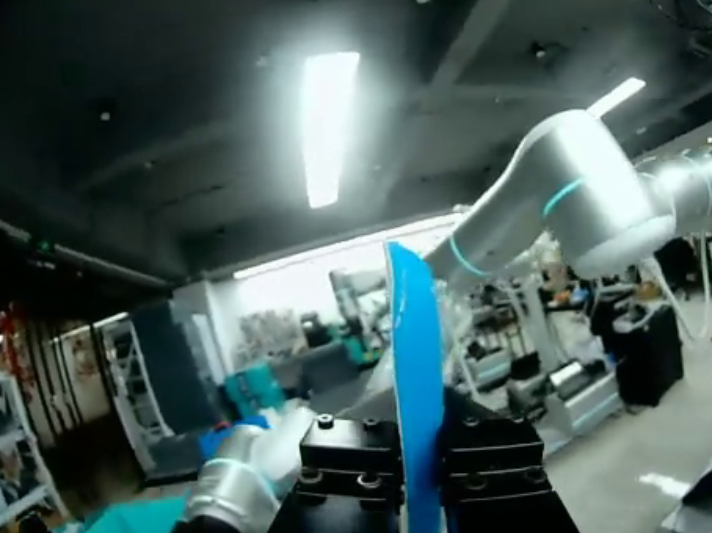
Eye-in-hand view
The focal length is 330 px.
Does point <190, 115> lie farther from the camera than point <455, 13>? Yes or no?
Yes

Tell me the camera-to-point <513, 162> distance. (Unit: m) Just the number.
0.33

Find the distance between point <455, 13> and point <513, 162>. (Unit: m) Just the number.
2.19

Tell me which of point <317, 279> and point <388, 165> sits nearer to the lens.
point <388, 165>

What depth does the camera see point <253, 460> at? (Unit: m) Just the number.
0.33

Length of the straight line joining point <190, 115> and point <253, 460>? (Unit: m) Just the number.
2.95

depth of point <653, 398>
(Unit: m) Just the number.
1.26

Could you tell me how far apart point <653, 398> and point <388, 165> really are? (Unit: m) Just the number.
3.58

